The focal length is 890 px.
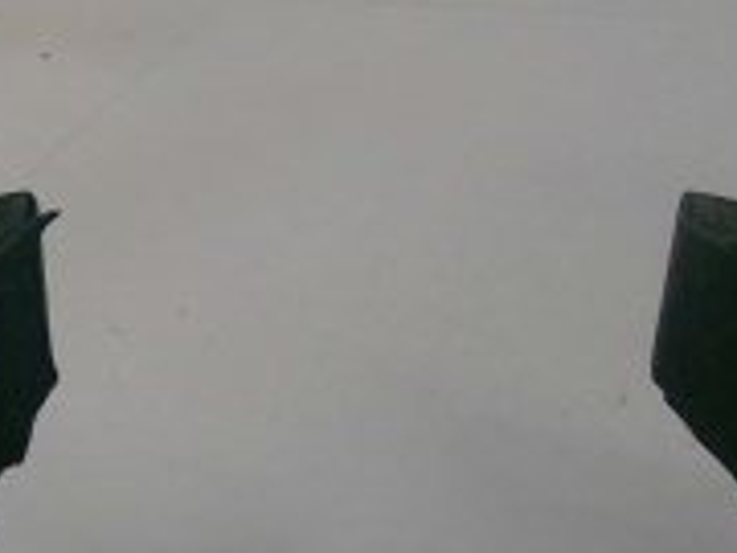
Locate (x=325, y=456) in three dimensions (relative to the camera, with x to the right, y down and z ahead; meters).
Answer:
(-0.009, 0.034, 0.172)

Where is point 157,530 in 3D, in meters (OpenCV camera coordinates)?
(-0.038, 0.046, 0.161)

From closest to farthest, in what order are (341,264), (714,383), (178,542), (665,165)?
(714,383), (178,542), (341,264), (665,165)

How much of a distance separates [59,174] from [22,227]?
0.586ft

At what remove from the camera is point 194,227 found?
0.230 m

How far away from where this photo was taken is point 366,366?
18.9cm

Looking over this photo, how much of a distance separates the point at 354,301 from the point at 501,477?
0.184ft

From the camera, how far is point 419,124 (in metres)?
0.260

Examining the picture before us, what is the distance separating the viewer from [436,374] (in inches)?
7.35

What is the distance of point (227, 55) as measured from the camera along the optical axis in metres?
0.306

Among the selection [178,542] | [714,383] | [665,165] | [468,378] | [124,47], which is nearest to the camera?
[714,383]

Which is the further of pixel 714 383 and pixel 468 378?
pixel 468 378

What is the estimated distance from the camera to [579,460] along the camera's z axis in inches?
6.65

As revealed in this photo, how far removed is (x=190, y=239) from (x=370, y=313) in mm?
55

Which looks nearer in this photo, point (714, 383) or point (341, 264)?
point (714, 383)

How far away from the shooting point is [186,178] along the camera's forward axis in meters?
0.247

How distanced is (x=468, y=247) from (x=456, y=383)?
1.71 inches

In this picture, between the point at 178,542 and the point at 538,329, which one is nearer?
the point at 178,542

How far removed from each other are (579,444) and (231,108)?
15.8 cm

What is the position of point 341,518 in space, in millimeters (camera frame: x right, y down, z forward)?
(-5, 43, 162)

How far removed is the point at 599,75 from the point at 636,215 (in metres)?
0.069

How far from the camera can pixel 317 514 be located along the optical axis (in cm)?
16.3

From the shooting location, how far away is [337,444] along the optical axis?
17.4cm
